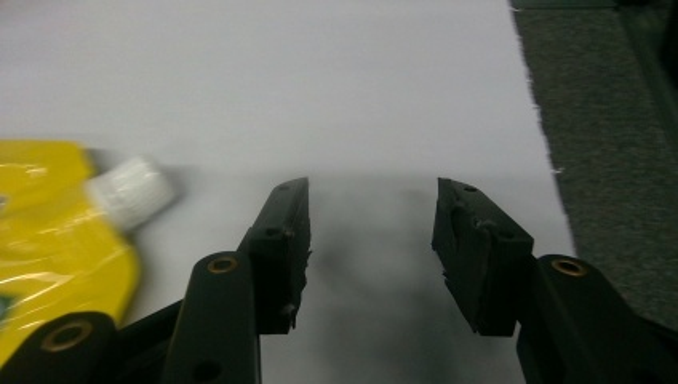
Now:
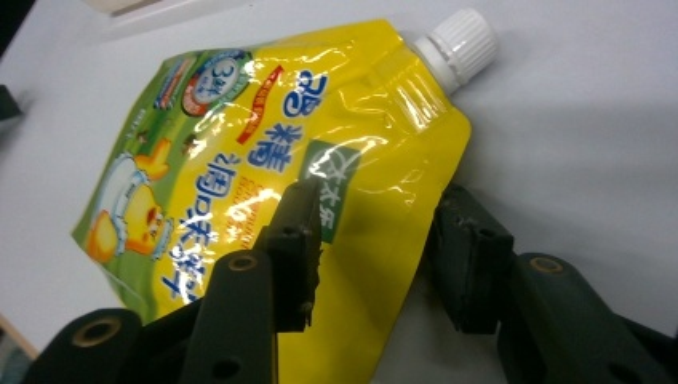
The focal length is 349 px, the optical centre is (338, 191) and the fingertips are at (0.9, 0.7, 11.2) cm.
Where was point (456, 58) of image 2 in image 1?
[131, 201]
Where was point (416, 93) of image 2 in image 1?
[90, 234]
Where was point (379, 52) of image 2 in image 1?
[65, 178]
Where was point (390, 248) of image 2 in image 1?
out of view
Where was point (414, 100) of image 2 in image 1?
[89, 239]
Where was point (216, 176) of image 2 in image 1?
out of view
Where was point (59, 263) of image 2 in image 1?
out of view
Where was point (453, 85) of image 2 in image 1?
[132, 223]
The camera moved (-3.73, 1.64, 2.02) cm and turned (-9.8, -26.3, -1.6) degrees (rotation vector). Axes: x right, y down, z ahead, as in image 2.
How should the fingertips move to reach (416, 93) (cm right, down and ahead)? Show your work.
Same point in image 1: (90, 234)
Lens distortion: small
With the camera's turn undone = (90, 234) rotated by (9.8, 26.3, 1.6) degrees = (283, 167)
Disparity in x = 283 - 416 = -133 px
Pixels from centre = 283 - 338 = -55 px
Depth = (focal length · move right - pixels from centre · move ahead) / disparity = (349 · (-3.73) - (-55) · 2.02) / (-133) = (-1301.77 - (-111.1)) / (-133) = -1190.67 / (-133) = 9.0 cm
Right of the camera = (x - centre x) · depth / focal length = (416 - 338) · 9.0 / 349 = 2.0 cm
Down from the camera = (y - centre y) · depth / focal length = (93 - 191) · 9.0 / 349 = -2.5 cm
Offset = (right, down, depth) - fingertips = (2.0, -2.5, 9.0) - (0.9, 0.7, 11.2) = (1.1, -3.2, -2.2) cm
Between the fingers? no
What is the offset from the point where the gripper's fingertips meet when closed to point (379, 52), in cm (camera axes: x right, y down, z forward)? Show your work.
Same point in image 1: (65, 178)
Lens distortion: small
With the camera's turn undone = (65, 178) rotated by (9.8, 26.3, 1.6) degrees = (264, 121)
Disparity in x = 264 - 379 = -115 px
Pixels from centre = 264 - 338 = -74 px
Depth = (focal length · move right - pixels from centre · move ahead) / disparity = (349 · (-3.73) - (-74) · 2.02) / (-115) = (-1301.77 - (-149.48)) / (-115) = -1152.29 / (-115) = 10.0 cm
Right of the camera = (x - centre x) · depth / focal length = (379 - 338) · 10.0 / 349 = 1.2 cm
Down from the camera = (y - centre y) · depth / focal length = (52 - 191) · 10.0 / 349 = -4.0 cm
Offset = (right, down, depth) - fingertips = (1.2, -4.0, 10.0) - (0.9, 0.7, 11.2) = (0.3, -4.7, -1.2) cm
Between the fingers? no
